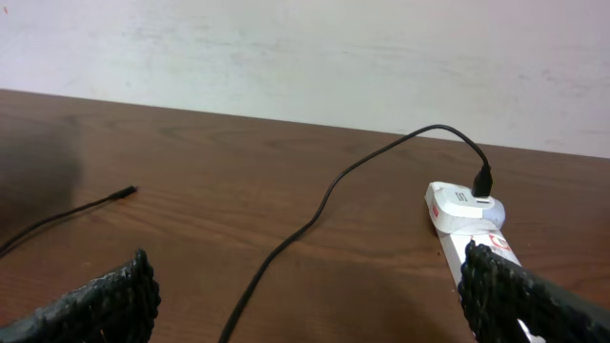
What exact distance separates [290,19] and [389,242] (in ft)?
1.32

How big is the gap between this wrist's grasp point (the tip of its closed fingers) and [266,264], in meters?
0.22

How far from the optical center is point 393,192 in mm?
431

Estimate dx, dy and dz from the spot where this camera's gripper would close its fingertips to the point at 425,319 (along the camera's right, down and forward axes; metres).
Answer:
(0.107, 0.095, 0.171)

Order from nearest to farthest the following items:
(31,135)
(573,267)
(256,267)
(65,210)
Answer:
1. (256,267)
2. (573,267)
3. (65,210)
4. (31,135)

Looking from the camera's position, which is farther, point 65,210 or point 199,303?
point 65,210

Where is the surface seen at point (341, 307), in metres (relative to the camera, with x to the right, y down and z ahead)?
(0.035, 0.122, 0.273)

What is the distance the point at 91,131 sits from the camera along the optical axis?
0.54 m

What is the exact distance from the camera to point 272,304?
0.27m

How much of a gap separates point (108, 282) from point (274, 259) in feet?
0.81

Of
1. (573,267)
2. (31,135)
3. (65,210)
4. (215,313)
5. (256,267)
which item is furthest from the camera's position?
(31,135)

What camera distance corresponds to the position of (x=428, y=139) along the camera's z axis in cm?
58.9

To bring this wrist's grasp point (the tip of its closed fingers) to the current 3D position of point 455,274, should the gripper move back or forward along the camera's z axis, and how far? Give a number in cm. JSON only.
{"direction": "forward", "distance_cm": 20.8}

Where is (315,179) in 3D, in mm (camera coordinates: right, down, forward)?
(18, 14, 448)

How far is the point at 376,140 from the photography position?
1.874ft

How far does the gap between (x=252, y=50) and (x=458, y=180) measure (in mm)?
415

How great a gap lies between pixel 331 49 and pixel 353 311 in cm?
43.3

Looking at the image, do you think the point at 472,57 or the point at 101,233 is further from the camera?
the point at 472,57

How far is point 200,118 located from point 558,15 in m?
0.63

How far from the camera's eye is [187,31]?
0.56 meters

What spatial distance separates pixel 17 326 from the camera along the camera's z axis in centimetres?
6.2

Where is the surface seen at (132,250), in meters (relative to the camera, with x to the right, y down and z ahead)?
(-0.175, 0.082, 0.316)

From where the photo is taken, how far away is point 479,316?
0.267ft

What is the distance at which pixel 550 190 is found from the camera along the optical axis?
45.8 cm

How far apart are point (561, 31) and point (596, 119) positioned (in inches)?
6.96

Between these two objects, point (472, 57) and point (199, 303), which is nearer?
point (199, 303)

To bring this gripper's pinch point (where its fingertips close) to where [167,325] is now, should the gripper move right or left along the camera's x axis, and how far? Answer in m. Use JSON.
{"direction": "left", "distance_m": 0.109}
